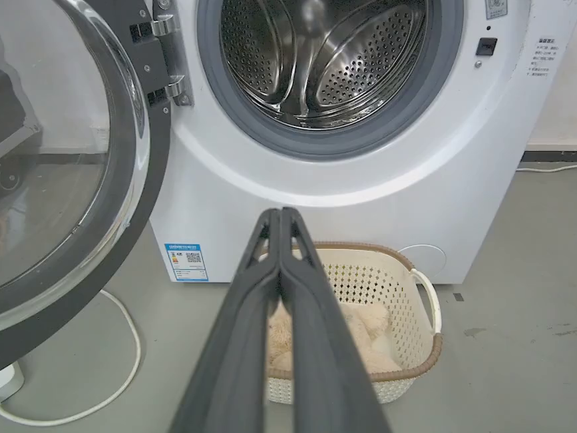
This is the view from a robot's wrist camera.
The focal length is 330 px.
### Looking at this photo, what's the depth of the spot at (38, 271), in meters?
~0.325 meters.

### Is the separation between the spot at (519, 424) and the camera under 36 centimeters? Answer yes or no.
No.

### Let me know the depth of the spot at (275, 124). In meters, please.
~0.499 meters.

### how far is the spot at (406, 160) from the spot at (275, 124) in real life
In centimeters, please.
~21.5 centimeters.

